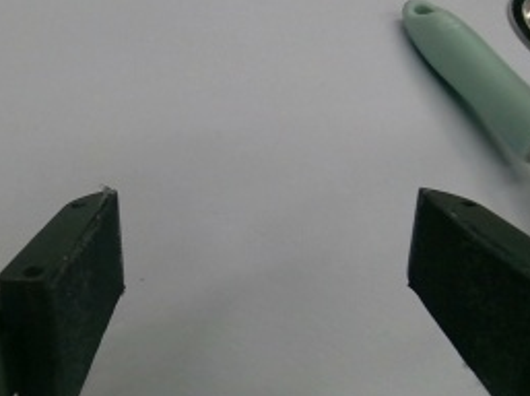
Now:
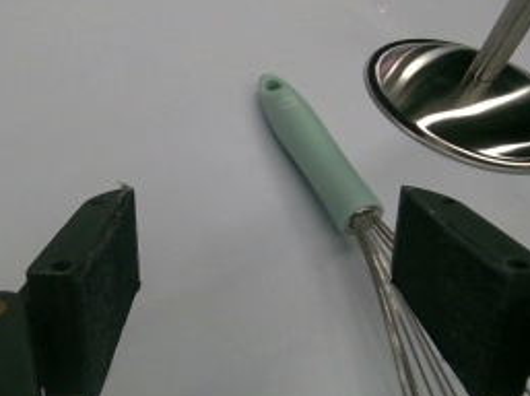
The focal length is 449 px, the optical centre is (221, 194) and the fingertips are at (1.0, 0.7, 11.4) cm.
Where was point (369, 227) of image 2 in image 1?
out of view
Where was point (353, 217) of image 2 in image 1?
out of view
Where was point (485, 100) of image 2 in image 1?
out of view
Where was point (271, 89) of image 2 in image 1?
[421, 13]
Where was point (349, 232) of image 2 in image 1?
out of view
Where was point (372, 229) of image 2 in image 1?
out of view
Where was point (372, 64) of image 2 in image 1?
[516, 4]
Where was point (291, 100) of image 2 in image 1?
[450, 22]
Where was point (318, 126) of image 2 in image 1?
[484, 49]
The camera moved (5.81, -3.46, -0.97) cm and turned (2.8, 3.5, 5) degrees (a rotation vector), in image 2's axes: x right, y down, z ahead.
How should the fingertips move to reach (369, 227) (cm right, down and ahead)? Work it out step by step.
In image 1: out of view, so can't triangulate
Depth by eye ≈ 19.9 cm
Right of the camera = (x - centre x) × depth / focal length = (369 - 221) × 19.9 / 449 = 6.6 cm
Down from the camera = (y - centre y) × depth / focal length = (227 - 194) × 19.9 / 449 = 1.5 cm
Offset = (right, down, depth) - fingertips = (6.6, 1.5, 19.9) - (1.0, 0.7, 11.4) = (5.6, 0.8, 8.5) cm
Between the fingers? no
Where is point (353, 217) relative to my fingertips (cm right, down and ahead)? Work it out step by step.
In image 1: out of view, so can't triangulate
Depth by eye ≈ 20.0 cm
Right of the camera = (x - centre x) × depth / focal length = (353 - 221) × 20.0 / 449 = 5.9 cm
Down from the camera = (y - centre y) × depth / focal length = (217 - 194) × 20.0 / 449 = 1.0 cm
Offset = (right, down, depth) - fingertips = (5.9, 1.0, 20.0) - (1.0, 0.7, 11.4) = (4.9, 0.3, 8.6) cm
Between the fingers? no
